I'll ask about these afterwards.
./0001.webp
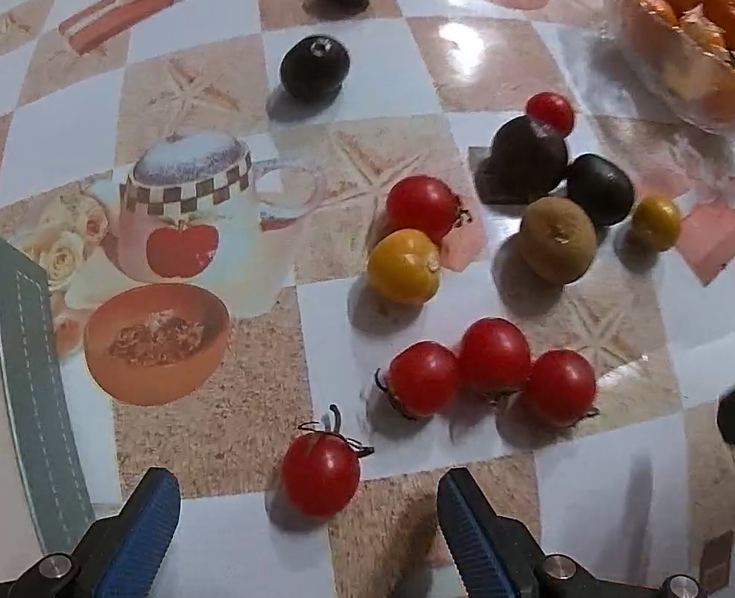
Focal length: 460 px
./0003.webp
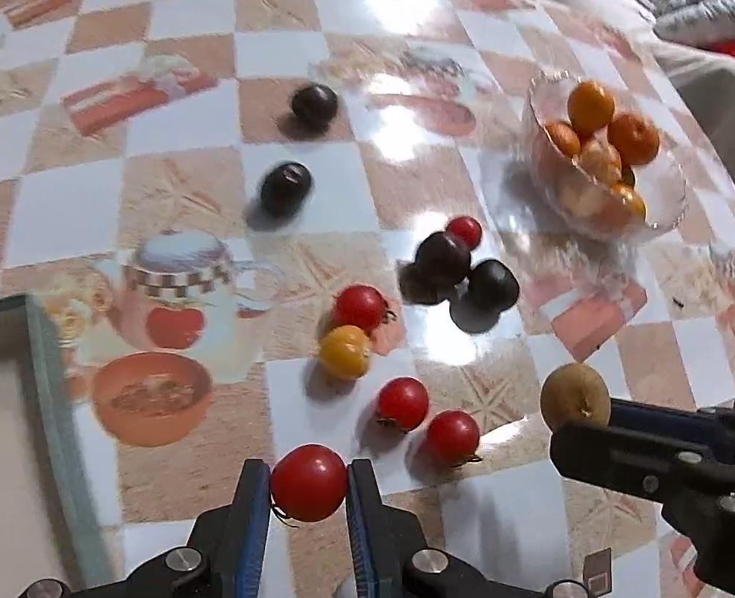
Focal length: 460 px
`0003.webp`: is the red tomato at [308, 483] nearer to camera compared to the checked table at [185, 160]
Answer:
Yes
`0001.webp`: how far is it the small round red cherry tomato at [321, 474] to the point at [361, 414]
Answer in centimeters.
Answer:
2.6 centimeters
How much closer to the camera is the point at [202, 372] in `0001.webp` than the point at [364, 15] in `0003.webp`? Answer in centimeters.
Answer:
19.3 centimeters
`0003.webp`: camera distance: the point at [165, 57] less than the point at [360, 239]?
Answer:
No
